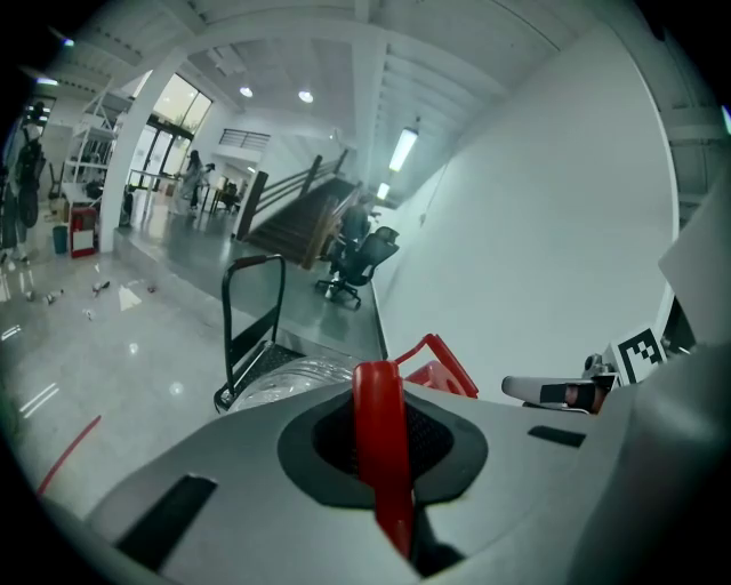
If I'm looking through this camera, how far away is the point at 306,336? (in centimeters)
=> The depth of the point at 306,336 is 120.9 centimeters.
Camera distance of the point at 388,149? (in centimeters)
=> Along the camera's viewing axis, the point at 388,149 is 260.0 centimeters out.
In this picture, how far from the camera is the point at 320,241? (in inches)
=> The distance from the camera to the point at 320,241 is 105.7 inches.
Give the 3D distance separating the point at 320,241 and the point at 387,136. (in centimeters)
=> The distance separating the point at 320,241 and the point at 387,136 is roughly 206.4 centimeters.
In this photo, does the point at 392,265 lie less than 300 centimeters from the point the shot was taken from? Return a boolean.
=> True
